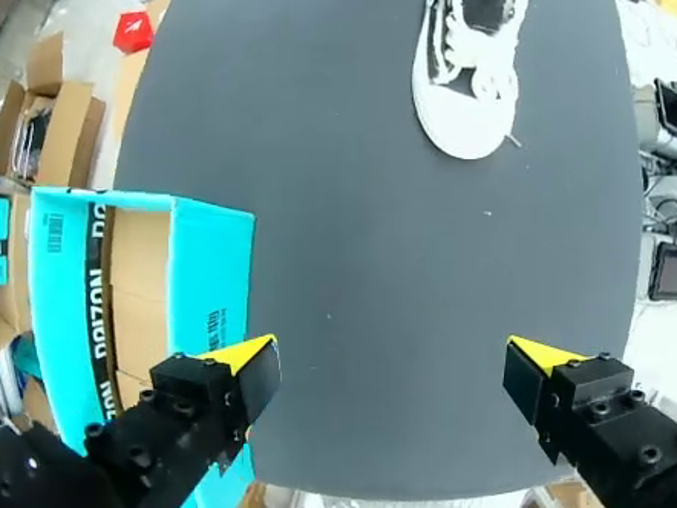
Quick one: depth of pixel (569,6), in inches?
10
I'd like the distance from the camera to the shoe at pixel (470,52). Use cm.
22
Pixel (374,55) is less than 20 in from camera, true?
Yes
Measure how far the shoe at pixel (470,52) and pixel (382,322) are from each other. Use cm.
27
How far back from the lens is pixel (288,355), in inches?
13
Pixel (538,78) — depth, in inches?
11
